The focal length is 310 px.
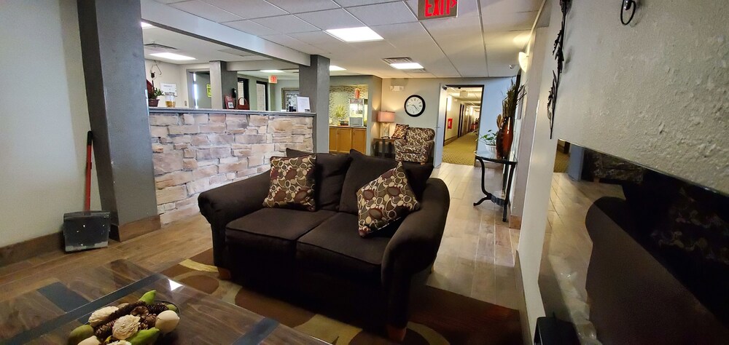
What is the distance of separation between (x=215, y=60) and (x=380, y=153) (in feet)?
14.1

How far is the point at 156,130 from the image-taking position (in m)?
2.96

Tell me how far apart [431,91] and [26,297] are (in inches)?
291

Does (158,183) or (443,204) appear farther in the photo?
(158,183)

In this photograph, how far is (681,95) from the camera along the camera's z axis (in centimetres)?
48

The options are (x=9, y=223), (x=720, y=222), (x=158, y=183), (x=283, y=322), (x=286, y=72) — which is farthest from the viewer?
(x=286, y=72)

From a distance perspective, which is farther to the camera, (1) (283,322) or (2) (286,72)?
(2) (286,72)

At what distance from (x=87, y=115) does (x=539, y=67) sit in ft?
13.3

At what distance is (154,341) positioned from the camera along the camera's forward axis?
3.31ft

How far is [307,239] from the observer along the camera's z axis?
6.02 ft

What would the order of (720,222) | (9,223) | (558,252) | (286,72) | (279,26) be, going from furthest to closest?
(286,72)
(279,26)
(9,223)
(558,252)
(720,222)

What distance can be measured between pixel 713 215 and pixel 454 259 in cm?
243

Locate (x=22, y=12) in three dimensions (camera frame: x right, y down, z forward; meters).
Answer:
(-2.47, -1.16, 2.23)

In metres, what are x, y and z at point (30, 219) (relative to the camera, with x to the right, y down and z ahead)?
(-2.60, 0.37, 2.41)

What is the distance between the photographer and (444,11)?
259 cm

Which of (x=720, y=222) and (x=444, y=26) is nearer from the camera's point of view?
(x=720, y=222)

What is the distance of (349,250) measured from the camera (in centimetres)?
171

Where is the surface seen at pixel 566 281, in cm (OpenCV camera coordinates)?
(58, 32, 89)

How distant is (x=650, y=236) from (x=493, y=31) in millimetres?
3490

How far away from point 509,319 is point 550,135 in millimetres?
1127

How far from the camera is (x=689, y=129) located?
445 millimetres

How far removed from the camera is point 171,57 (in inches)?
250

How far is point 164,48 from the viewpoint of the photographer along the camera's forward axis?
17.6 feet
